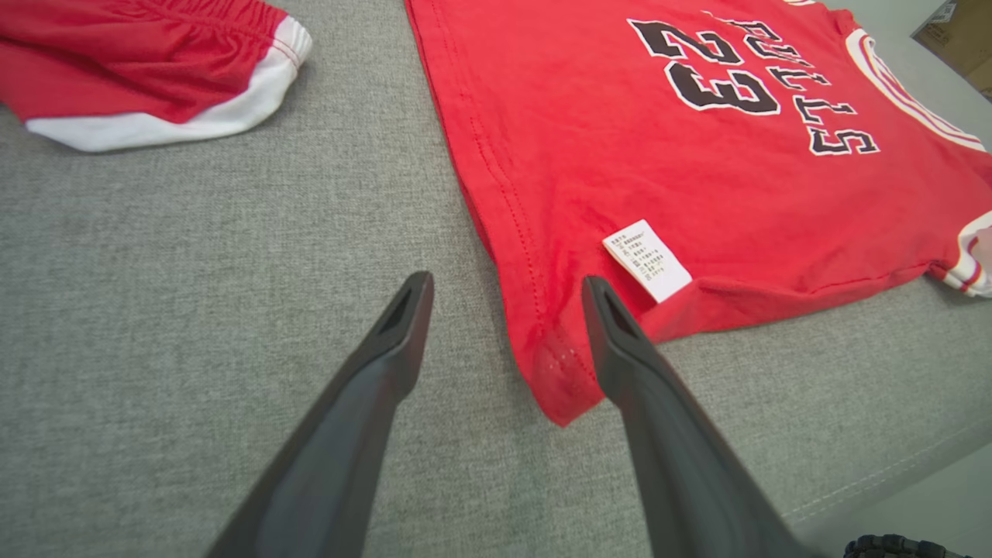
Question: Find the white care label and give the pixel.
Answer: <647, 260>

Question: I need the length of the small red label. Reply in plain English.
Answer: I can't tell, because I don't see any small red label.

